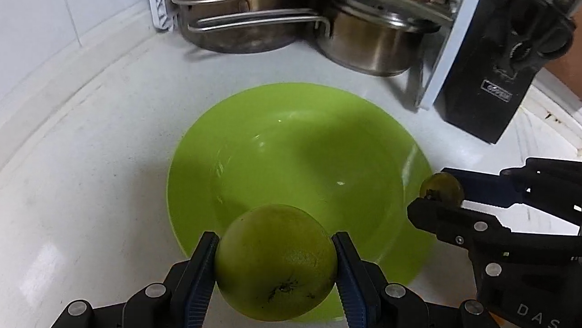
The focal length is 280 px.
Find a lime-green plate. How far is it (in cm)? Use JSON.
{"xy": [278, 141], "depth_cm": 25.0}
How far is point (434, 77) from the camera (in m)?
0.240
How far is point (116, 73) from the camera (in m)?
0.320
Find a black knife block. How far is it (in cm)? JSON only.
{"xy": [499, 73], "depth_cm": 21.9}
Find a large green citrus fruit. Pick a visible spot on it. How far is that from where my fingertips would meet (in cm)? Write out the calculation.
Where the fingertips would meet: pixel (274, 239), depth: about 13.1 cm
Large green citrus fruit: pixel (275, 263), depth: about 9.4 cm
Ahead = object depth - fingertip depth = 9.4 - 13.1 = -3.7 cm
Right of the fingertips: about 0.0 cm
Down from the fingertips: about -0.1 cm
Total distance = sqrt(ahead^2 + right^2 + down^2) = sqrt((-3.7)^2 + 0.0^2 + (-0.1)^2) = 3.7 cm
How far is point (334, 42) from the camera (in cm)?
32.2
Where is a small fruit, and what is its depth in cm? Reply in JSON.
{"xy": [442, 188], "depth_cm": 13.5}
